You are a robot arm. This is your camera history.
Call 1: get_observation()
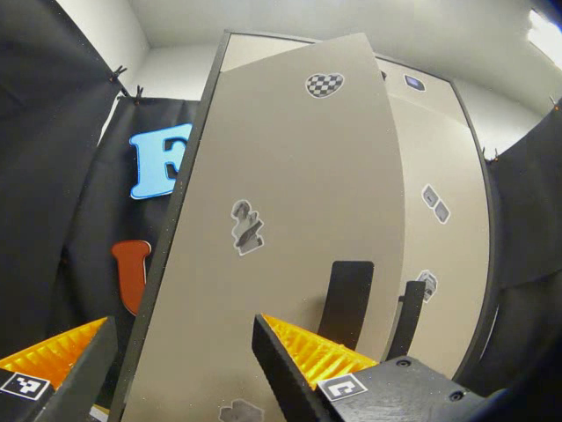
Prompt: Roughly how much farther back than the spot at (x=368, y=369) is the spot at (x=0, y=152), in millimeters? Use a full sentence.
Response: Compared with the spot at (x=368, y=369), the spot at (x=0, y=152) is farther from the lens by 382 mm.

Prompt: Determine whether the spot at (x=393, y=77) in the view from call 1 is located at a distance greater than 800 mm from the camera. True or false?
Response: false

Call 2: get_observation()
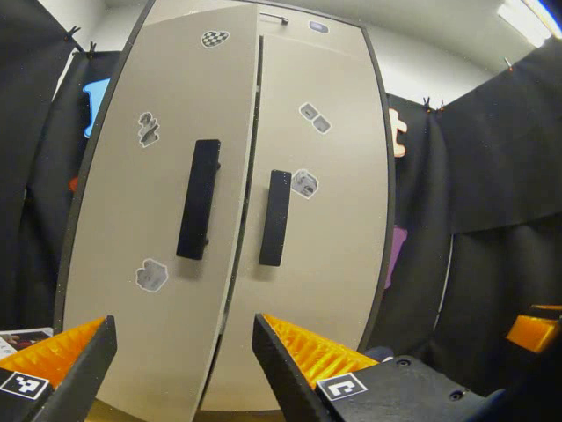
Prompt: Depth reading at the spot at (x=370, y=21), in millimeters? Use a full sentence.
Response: The estimated depth of the spot at (x=370, y=21) from the camera is 1908 mm.

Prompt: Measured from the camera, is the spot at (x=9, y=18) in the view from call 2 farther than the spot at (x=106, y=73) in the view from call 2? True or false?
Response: false

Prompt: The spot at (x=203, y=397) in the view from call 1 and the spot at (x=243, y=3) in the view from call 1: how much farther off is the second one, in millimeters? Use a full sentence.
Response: The depth of the spot at (x=243, y=3) in the view from call 1 exceeds that of the spot at (x=203, y=397) in the view from call 1 by 1331 mm.

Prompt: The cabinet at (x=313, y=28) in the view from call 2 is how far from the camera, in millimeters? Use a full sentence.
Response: Measured from the camera, the cabinet at (x=313, y=28) in the view from call 2 is 481 mm away.

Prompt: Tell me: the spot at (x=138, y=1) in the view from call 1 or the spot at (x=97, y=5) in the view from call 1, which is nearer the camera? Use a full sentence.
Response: Looking at the spot at (x=138, y=1) in the view from call 1 and the spot at (x=97, y=5) in the view from call 1, what sits nearer the lens is the spot at (x=97, y=5) in the view from call 1.

